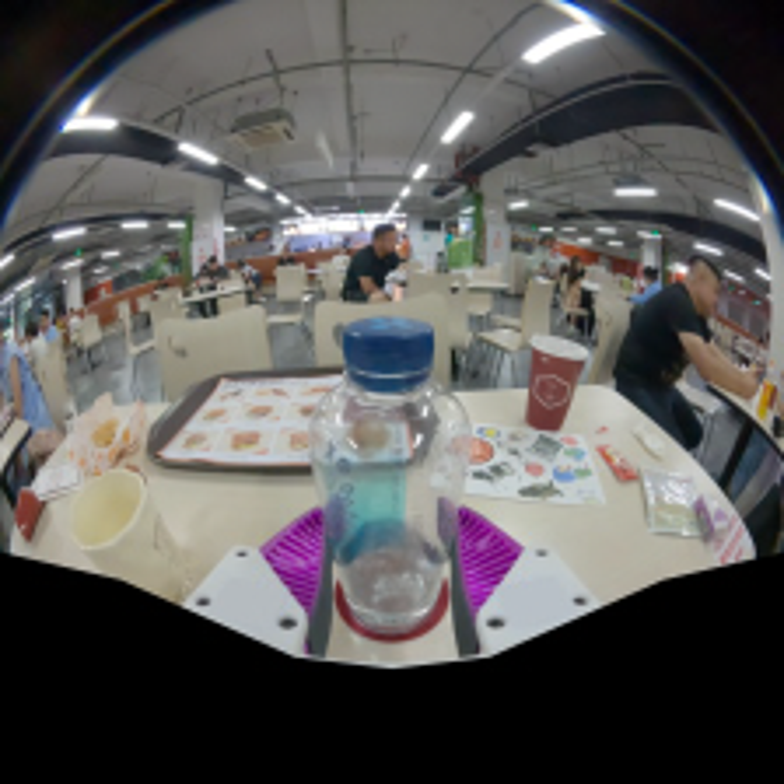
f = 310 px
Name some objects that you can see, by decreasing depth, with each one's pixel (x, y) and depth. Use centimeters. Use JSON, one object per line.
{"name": "beige chair", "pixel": [236, 302], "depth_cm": 300.1}
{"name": "beige chair", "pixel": [502, 344], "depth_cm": 179.2}
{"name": "beige chair", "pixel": [418, 285], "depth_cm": 162.9}
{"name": "beige chair", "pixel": [610, 313], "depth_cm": 107.2}
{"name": "beige chair", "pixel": [190, 351], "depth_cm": 67.2}
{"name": "beige chair", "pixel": [330, 316], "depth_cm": 66.8}
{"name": "sticker sheet", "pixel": [260, 421], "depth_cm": 42.1}
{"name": "brown serving tray", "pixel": [166, 428], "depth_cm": 36.8}
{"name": "red paper cup", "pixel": [558, 365], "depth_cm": 35.7}
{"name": "sticker sheet", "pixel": [516, 463], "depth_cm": 34.6}
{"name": "red sauce packet", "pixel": [607, 453], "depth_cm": 34.6}

